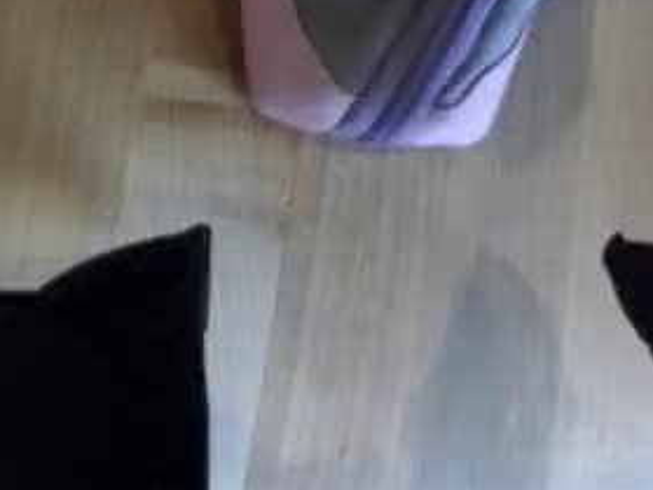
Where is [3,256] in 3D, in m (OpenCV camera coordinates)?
(-0.078, 0.003, 0.199)

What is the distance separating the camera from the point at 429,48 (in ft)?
0.647

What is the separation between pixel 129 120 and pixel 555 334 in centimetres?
14.0

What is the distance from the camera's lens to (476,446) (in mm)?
249

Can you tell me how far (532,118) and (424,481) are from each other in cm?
11.3

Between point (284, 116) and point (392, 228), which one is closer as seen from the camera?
point (284, 116)

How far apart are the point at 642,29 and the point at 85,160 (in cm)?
19.0

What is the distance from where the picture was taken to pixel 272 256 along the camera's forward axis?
0.752ft

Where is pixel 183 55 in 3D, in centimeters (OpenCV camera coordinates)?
(-3.8, -5.1, 22.5)

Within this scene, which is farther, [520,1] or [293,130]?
[293,130]

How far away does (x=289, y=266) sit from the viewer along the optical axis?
0.231m

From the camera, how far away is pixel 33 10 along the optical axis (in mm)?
208

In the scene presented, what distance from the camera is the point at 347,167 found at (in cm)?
24.1

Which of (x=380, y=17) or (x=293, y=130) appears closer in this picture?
(x=380, y=17)

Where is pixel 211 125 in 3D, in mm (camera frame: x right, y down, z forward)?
(-31, -32, 226)

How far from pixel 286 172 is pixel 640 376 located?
128 mm

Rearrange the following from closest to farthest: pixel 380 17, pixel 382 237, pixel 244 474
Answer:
pixel 380 17
pixel 244 474
pixel 382 237

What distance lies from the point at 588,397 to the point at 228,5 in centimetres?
15.6

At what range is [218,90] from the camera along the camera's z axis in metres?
0.228

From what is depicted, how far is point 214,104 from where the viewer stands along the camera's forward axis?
0.227m

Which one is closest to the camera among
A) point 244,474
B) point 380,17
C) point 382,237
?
point 380,17

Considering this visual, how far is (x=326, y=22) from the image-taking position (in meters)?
0.201

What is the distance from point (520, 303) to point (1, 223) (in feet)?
0.492
